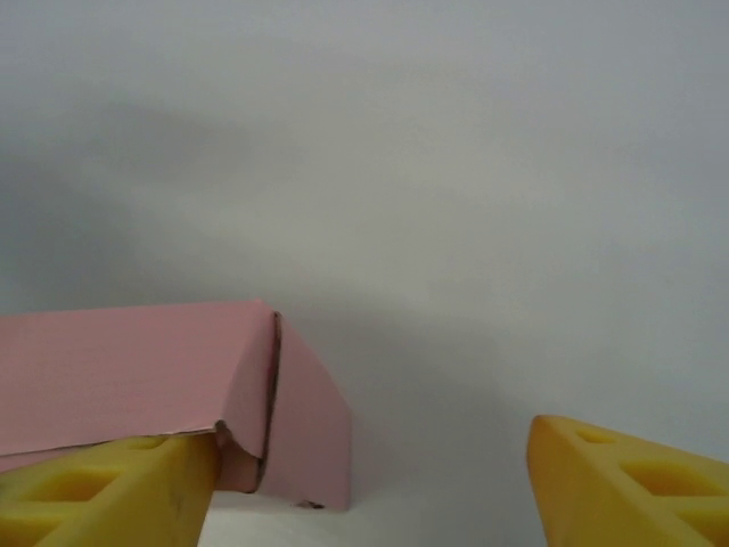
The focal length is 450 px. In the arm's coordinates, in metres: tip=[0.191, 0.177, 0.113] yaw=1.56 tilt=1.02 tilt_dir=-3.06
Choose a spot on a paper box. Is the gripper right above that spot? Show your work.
Paper box: at (89, 376)
Spot straight below the gripper: (410, 491)
Offset right in the picture ≈ -0.058 m
Offset up in the picture ≈ 0.011 m
Picture right, in the arm's axes = (cos(yaw), sin(yaw)) = (cos(1.56), sin(1.56)) = (0.011, 1.000)
Picture up, in the arm's axes = (-sin(yaw), cos(yaw)) = (-1.000, 0.011)
Move = offset right × picture right + offset up × picture up = -0.058 × (0.011, 1.000) + 0.011 × (-1.000, 0.011) = (-0.012, -0.058) m
New position = tip + move = (0.191, 0.177) + (-0.012, -0.058) = (0.179, 0.119) m
Distance to move = √((-0.012)² + (-0.058)²) = 0.059 m
Lined up (within 0.02 m)? 0.059 ≥ 0.02, so no
